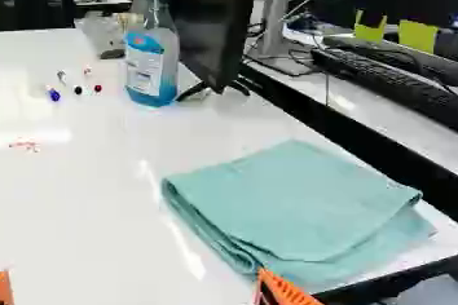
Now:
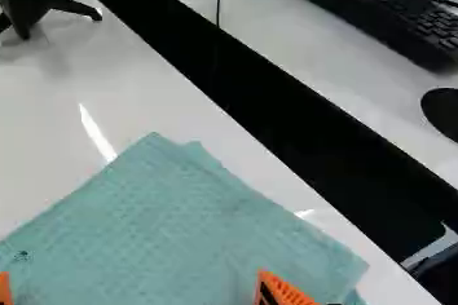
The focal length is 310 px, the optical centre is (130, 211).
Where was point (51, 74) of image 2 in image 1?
[224, 115]
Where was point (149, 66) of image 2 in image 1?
[283, 118]
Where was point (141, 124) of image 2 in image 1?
[281, 141]
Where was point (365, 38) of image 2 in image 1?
[430, 122]
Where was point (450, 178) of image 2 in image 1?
out of view
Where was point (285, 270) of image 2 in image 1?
[373, 199]
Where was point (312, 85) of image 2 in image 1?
[391, 138]
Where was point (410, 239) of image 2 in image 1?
out of view
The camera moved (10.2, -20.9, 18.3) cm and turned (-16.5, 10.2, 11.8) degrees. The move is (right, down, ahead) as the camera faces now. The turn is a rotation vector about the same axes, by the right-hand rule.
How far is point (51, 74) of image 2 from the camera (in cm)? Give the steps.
In image 1: (224, 115)
Lens distortion: small
With the camera's turn undone = (224, 115) rotated by (16.5, -10.2, -11.8) degrees = (142, -4)
Parallax in x = 142 - 51 = 91 px
Pixels from centre = 142 - 130 = 12 px
Depth = (focal length * move right - pixels from centre * move ahead) / parallax = (310 * 10.2 - 12 * 18.3) / 91 = (3162 - 219.6) / 91 = 2942.4 / 91 = 32.3 cm
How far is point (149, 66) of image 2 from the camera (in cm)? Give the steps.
In image 1: (283, 118)
Lens distortion: small
With the camera's turn undone = (283, 118) rotated by (16.5, -10.2, -11.8) degrees = (204, -9)
Parallax in y = -9 - 66 = -75 px
Pixels from centre = -9 - 211 = -220 px
Depth = (focal length * move down - pixels from centre * move ahead) / parallax = (310 * (-20.9) - (-220) * 18.3) / (-75) = (-6479 - (-4026)) / (-75) = -2453 / (-75) = 32.7 cm
